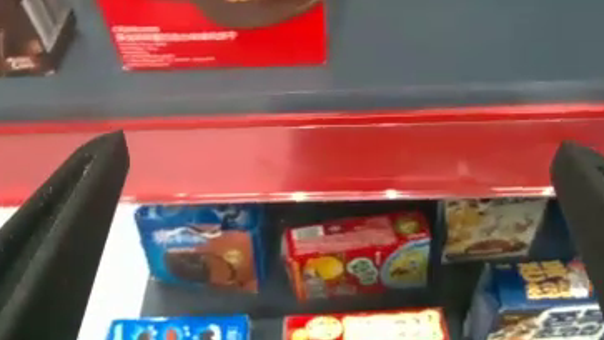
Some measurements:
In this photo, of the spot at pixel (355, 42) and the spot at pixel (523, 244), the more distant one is the spot at pixel (523, 244).
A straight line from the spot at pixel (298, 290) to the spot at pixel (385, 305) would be 0.09 m long.
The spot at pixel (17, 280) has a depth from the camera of 0.09 m.
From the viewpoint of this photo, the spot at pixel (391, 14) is 0.26 m away.
